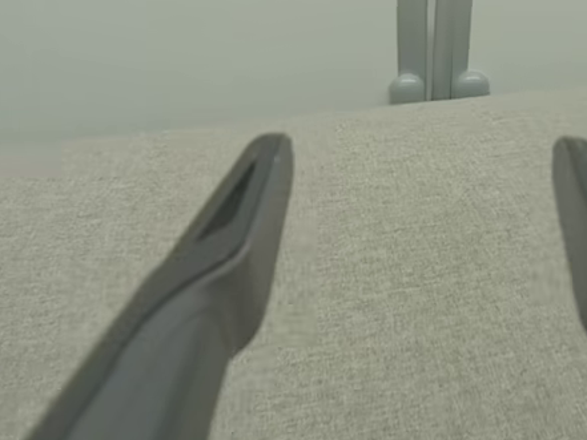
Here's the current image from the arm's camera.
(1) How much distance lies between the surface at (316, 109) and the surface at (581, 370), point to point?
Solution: 51.6 cm
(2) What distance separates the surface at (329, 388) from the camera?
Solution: 21.7 cm
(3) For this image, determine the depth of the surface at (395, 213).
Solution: 28.2 cm
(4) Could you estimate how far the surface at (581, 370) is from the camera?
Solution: 20.7 cm
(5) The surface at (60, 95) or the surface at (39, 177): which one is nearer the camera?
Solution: the surface at (39, 177)
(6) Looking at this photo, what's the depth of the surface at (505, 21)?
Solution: 63.0 cm
